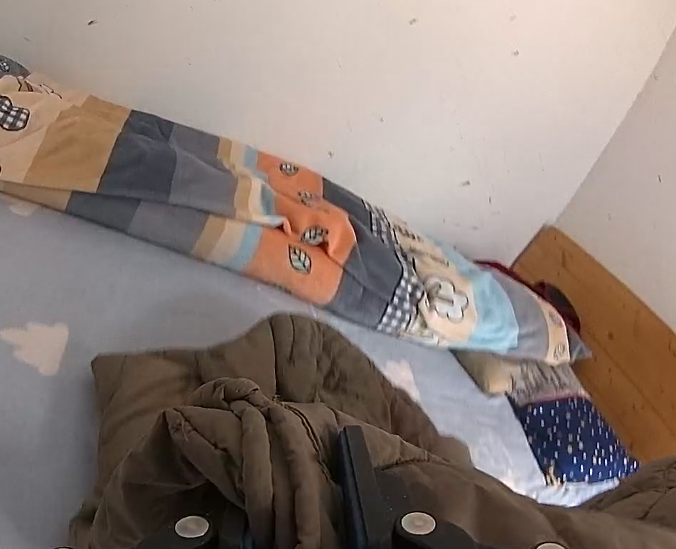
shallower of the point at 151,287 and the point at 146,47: point at 151,287
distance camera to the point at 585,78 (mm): 1227
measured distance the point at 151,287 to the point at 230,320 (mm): 125
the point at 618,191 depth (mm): 1307
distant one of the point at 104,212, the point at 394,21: point at 394,21
